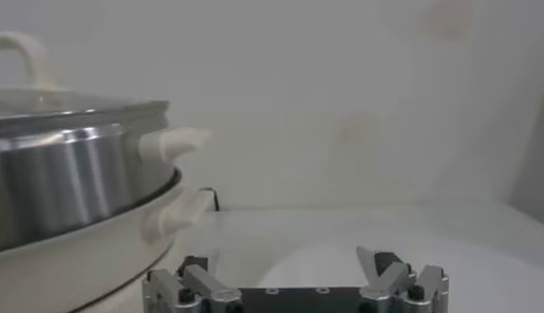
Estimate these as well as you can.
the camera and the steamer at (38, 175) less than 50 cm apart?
Yep

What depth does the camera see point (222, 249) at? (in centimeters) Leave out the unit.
50.8

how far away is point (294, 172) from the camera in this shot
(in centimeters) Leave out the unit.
64.2

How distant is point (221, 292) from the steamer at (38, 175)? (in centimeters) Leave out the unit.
14.4

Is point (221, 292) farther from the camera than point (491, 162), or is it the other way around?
point (491, 162)

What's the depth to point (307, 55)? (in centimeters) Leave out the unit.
59.0

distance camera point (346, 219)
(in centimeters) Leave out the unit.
58.5

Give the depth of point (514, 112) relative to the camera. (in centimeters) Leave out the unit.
59.6

